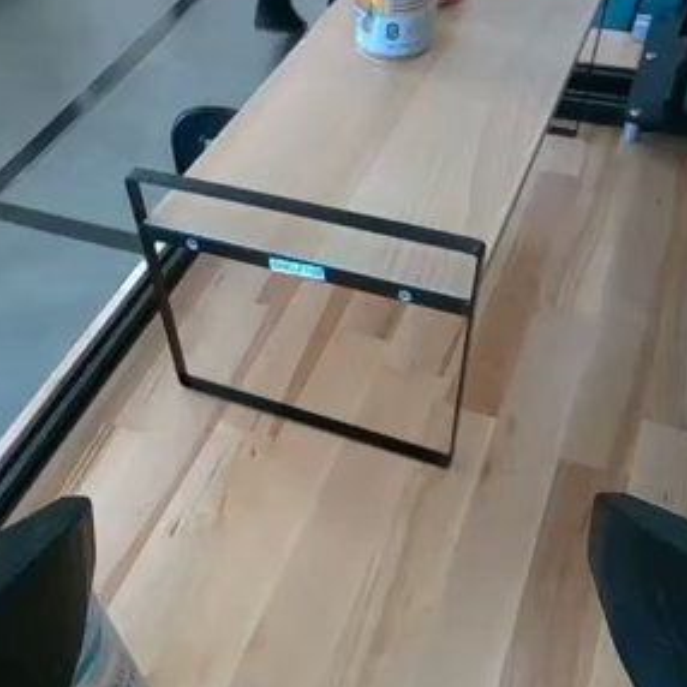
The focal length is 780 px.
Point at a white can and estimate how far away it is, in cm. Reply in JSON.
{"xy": [378, 13], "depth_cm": 53.0}
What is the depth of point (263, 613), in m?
0.450
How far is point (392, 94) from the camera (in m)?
0.521
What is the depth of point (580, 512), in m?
0.473
